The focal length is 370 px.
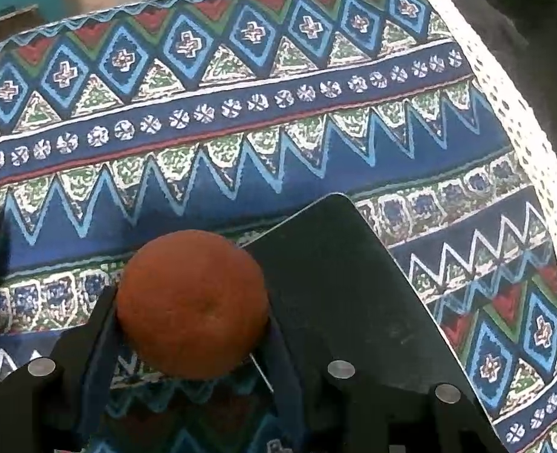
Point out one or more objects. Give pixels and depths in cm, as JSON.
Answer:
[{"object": "flat black plate", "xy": [352, 292], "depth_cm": 15.6}]

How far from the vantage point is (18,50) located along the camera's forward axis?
16.3 cm

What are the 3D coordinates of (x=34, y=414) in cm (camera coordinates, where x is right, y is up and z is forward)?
(-4.5, -3.8, 5.4)

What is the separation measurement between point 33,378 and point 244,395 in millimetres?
99

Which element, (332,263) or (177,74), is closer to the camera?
(332,263)

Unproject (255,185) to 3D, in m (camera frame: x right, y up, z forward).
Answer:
(-0.011, 0.019, 0.178)

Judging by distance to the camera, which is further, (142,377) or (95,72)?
(95,72)

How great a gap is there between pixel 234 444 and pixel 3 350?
11.5 centimetres

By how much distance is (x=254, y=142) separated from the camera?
0.185m

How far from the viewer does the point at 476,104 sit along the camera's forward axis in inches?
7.67

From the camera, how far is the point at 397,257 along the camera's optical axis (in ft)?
0.548

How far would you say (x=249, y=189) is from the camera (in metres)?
0.177

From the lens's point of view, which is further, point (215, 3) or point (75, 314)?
point (215, 3)

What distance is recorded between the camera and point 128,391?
5.48 inches

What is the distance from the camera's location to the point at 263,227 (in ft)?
0.565

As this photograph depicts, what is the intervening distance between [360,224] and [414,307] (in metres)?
0.045

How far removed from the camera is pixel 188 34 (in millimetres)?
185

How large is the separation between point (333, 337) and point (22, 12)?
1.352 feet
